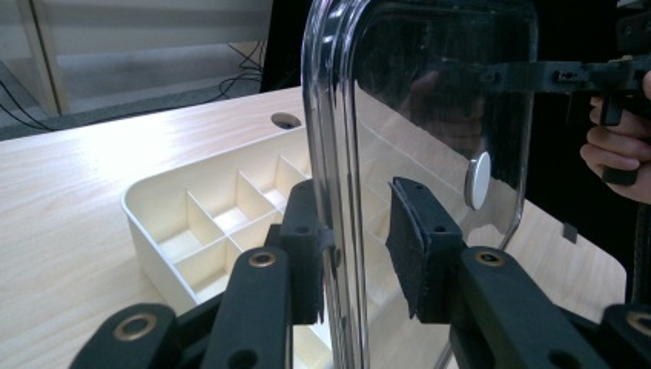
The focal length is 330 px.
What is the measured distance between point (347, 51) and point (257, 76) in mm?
2181

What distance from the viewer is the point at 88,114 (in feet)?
4.511

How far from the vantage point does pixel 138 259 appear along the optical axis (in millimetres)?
278

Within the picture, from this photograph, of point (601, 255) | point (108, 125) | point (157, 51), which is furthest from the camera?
point (157, 51)

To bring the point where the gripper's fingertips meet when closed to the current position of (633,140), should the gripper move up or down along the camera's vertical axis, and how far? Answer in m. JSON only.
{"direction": "up", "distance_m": 0.047}

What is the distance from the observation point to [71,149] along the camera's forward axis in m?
0.365

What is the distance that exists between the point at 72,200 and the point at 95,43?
1.261 meters

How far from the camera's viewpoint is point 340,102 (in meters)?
0.075

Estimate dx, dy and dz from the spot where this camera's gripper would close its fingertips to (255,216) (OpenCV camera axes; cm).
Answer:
(-8.2, 2.5, 23.4)

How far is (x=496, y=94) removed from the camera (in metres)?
0.276

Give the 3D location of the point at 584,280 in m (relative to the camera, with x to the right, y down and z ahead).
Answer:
(0.355, 0.131, 0.454)

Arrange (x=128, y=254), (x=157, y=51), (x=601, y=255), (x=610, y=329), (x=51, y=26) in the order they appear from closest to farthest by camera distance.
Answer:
(x=610, y=329)
(x=128, y=254)
(x=601, y=255)
(x=51, y=26)
(x=157, y=51)

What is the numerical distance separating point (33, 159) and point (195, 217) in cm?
19.5

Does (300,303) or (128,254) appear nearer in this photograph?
(300,303)

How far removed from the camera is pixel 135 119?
433 millimetres

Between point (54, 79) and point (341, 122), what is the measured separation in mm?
1581

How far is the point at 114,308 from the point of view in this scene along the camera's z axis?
0.848ft

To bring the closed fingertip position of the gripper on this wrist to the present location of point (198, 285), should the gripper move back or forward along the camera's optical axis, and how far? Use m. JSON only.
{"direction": "forward", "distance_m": 0.171}

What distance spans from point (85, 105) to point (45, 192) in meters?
1.385

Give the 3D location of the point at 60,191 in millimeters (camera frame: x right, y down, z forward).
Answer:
(-259, 6, 322)

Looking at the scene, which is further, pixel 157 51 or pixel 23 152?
pixel 157 51

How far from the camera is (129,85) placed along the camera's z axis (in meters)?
1.565

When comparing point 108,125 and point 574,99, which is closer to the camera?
point 574,99

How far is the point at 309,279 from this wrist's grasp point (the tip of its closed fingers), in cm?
4.2

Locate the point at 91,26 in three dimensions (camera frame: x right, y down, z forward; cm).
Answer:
(-86.1, -58.0, 121.4)

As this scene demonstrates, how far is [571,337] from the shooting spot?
4.7 cm

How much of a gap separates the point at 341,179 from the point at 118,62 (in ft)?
5.935
